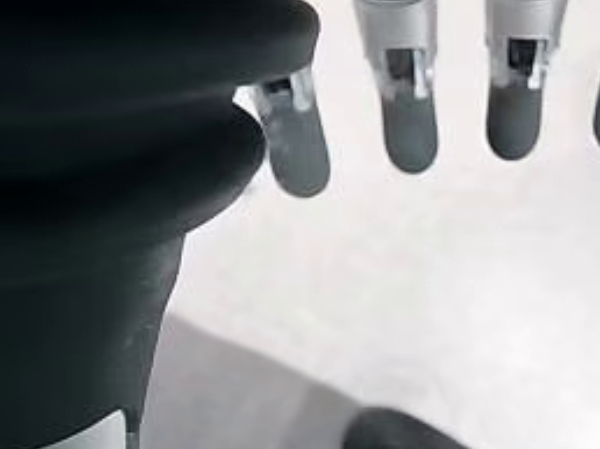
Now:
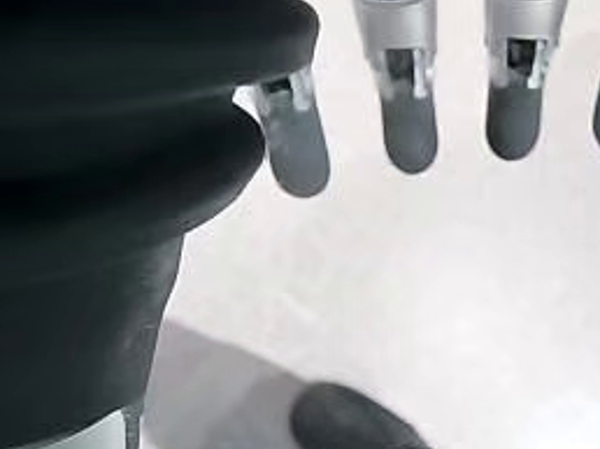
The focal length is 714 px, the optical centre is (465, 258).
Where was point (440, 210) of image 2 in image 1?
[484, 216]
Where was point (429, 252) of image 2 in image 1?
[475, 262]
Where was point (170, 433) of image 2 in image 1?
out of view
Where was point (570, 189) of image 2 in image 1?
out of view
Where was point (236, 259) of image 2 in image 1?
[274, 284]
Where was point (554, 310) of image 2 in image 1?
out of view
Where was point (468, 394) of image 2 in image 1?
[528, 410]
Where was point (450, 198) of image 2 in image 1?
[493, 203]
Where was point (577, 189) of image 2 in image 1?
out of view
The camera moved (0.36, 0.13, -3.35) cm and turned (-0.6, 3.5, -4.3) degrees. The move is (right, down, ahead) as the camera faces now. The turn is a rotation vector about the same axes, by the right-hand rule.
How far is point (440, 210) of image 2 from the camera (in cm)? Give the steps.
In image 1: (484, 216)
Lens distortion: small
With the camera's turn undone = (484, 216) rotated by (0.6, -3.5, 4.3) degrees = (444, 208)
Disparity in x = 444 − 440 = 4 px, too small to triangulate
Depth by eye ≈ 54.6 cm
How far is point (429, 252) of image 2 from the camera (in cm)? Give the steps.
In image 1: (475, 262)
Lens distortion: small
With the camera's turn undone = (475, 262) rotated by (0.6, -3.5, 4.3) degrees = (431, 254)
Disparity in x = 431 − 429 = 2 px, too small to triangulate
Depth by eye ≈ 54.4 cm
